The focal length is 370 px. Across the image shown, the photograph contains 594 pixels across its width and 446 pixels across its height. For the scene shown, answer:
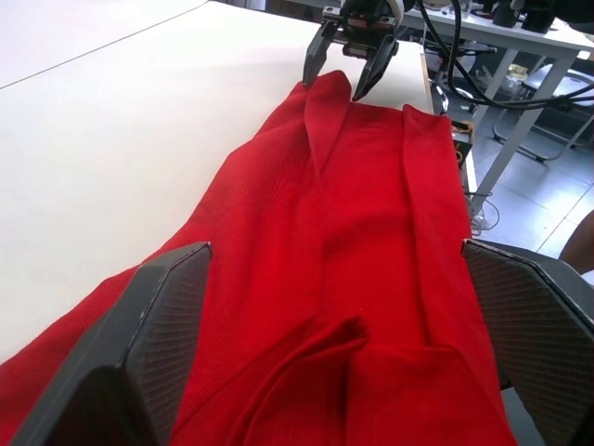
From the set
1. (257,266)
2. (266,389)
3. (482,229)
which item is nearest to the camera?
(266,389)

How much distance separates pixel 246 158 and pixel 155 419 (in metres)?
0.204

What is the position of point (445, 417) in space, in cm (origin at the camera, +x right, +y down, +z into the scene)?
(5.2, 6.9, 12.7)

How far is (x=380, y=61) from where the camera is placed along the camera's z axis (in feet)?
1.094

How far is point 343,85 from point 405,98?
0.301 ft

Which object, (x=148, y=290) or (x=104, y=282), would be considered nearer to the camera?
(x=148, y=290)

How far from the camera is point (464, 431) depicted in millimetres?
125

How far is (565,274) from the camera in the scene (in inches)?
2.78

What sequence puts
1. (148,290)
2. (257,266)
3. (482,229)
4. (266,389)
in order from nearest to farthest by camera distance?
1. (148,290)
2. (266,389)
3. (257,266)
4. (482,229)

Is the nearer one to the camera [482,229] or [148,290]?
[148,290]

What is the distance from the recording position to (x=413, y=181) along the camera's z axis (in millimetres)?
271

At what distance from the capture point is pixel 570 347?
62 millimetres

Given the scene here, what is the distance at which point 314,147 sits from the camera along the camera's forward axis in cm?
28.4

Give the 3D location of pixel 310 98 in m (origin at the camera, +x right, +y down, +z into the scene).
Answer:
(0.013, -0.116, 0.341)

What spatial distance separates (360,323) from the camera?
0.150m

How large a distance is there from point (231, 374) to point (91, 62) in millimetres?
387

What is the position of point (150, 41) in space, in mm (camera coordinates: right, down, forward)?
(-188, -233, 467)

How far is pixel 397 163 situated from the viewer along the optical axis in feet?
0.963

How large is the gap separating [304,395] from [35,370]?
0.322 feet

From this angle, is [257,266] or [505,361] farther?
[257,266]

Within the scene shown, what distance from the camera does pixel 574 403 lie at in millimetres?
63

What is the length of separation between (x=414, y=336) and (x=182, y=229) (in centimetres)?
13.2

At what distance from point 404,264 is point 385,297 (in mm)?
45
